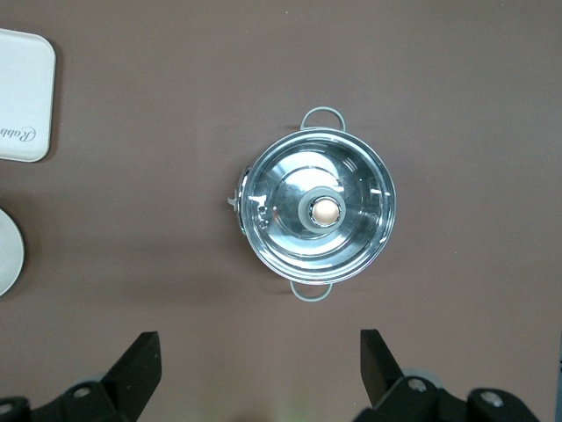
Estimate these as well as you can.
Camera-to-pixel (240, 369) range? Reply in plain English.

684 millimeters or so.

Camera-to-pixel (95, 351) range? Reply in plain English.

660 millimeters or so.

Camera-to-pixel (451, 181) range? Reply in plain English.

677 millimeters or so.

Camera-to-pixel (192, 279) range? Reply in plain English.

660 millimeters or so.

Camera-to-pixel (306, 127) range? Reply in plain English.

648 millimeters or so.

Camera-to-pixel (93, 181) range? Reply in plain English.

629 millimeters or so.

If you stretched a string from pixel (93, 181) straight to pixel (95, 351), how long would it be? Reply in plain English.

I'd say 331 millimeters.

